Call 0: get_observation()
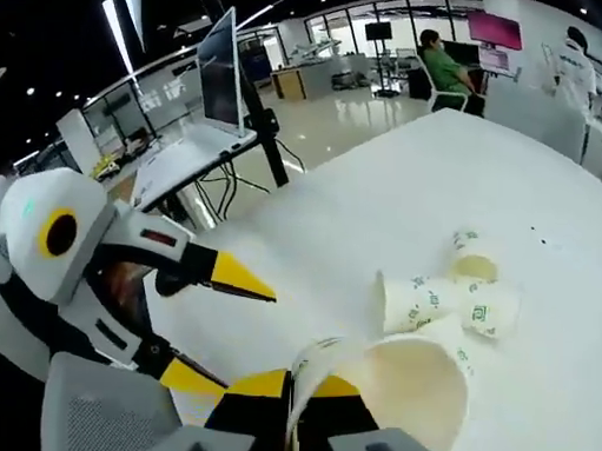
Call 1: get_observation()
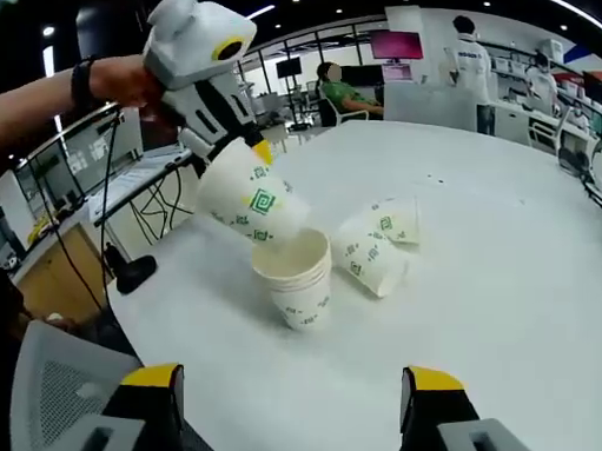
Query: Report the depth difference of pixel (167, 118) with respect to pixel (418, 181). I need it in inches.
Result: -12.0 inches
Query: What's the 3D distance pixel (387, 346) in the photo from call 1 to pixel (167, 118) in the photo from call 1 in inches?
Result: 12.3 inches
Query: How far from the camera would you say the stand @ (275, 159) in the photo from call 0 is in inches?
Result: 23.6 inches
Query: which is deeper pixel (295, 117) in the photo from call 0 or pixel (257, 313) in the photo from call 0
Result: pixel (295, 117) in the photo from call 0
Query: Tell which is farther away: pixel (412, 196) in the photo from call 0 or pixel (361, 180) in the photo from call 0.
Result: pixel (361, 180) in the photo from call 0
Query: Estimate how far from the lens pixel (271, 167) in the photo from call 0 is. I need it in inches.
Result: 24.2 inches
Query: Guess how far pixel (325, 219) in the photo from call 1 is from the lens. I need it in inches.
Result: 17.3 inches
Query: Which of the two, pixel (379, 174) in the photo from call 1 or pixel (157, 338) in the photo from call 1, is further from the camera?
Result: pixel (379, 174) in the photo from call 1
